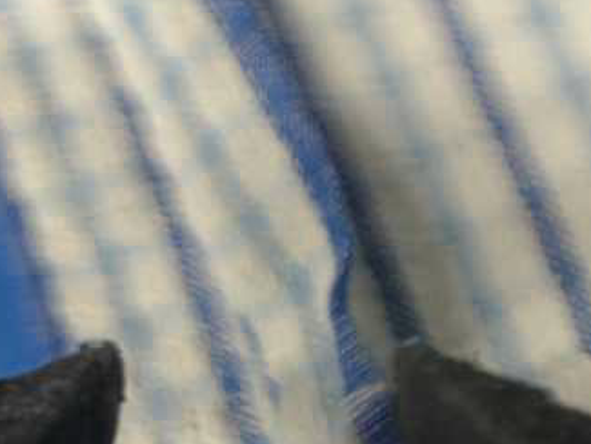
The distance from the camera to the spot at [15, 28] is 8.2 inches.
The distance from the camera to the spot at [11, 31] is 8.2 inches.
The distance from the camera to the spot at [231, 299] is 7.7 inches.
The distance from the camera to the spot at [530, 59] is 7.7 inches.
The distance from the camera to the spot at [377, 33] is 7.8 inches.
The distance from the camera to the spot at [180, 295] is 7.8 inches.
